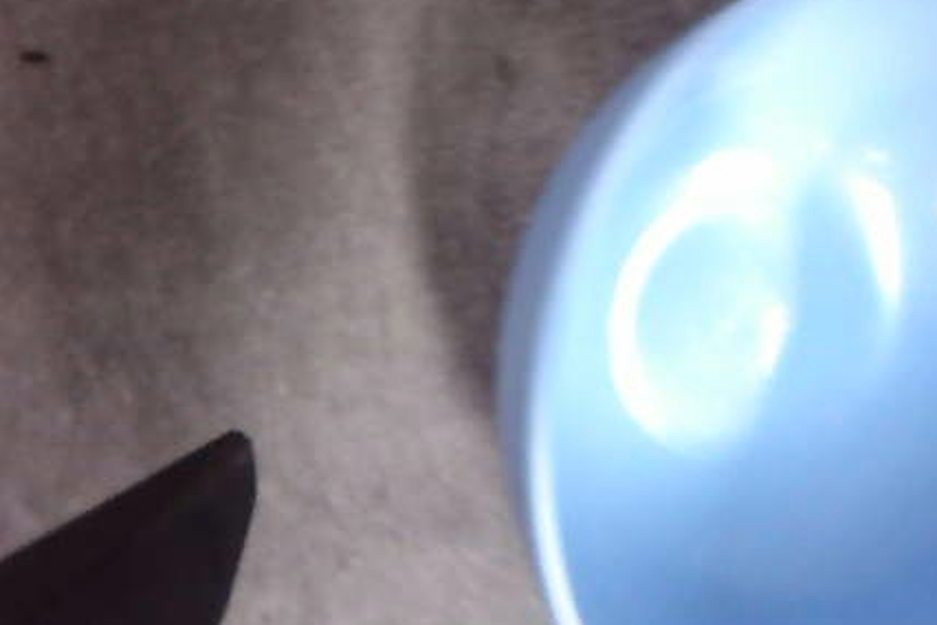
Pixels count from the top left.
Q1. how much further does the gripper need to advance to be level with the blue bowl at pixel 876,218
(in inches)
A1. 3.5

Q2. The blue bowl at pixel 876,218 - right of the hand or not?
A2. Yes.

